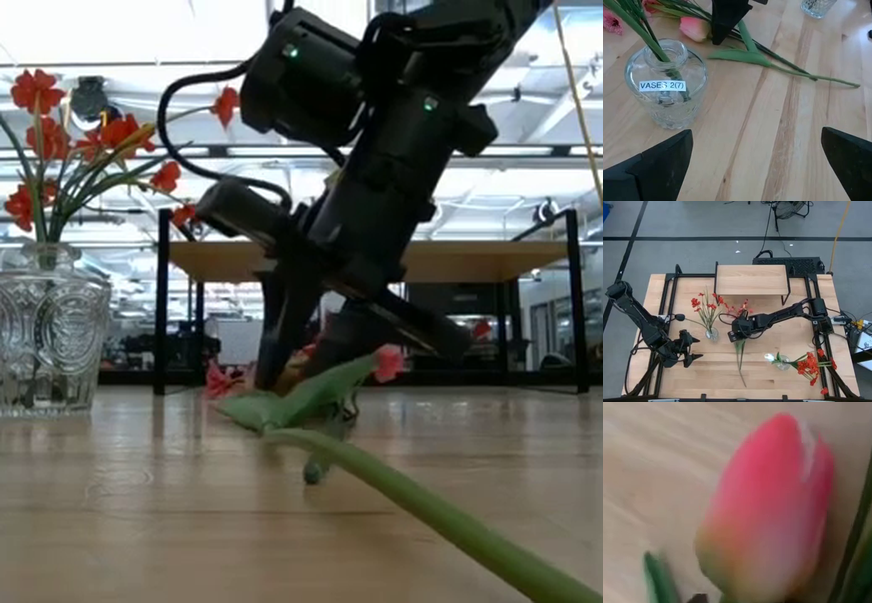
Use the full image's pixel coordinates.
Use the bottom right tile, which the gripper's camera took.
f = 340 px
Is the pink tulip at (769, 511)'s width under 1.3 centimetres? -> no
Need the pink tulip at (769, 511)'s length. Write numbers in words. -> four centimetres
